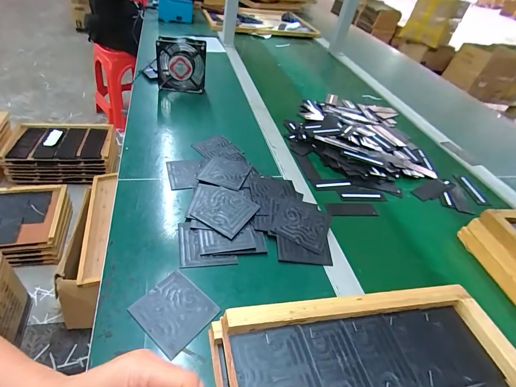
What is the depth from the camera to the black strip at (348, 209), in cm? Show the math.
Edges: (325, 209), (375, 209)
Actual size across the view: about 8.7 cm
Apparent size = 375 - 325 = 50 px
Focal length: about 300 px
Distance from the camera = focal length * actual size / apparent size = 300 * 8.7 / 50 = 52.2 cm
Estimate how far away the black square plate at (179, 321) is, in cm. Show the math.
Edges: (149, 336), (199, 288)
Actual size across the view: about 8.3 cm
Apparent size = sqrt((199 - 149)^2 + (336 - 288)^2) = 69 px
Distance from the camera = focal length * actual size / apparent size = 300 * 8.3 / 69 = 36.1 cm
